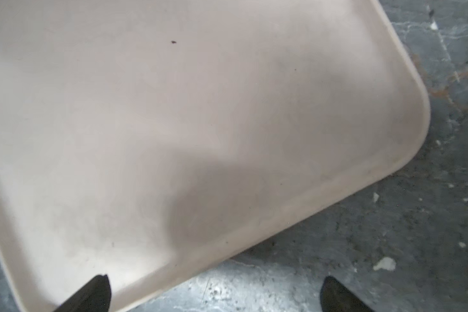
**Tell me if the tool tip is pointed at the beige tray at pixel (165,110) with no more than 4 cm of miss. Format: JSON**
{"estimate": false}

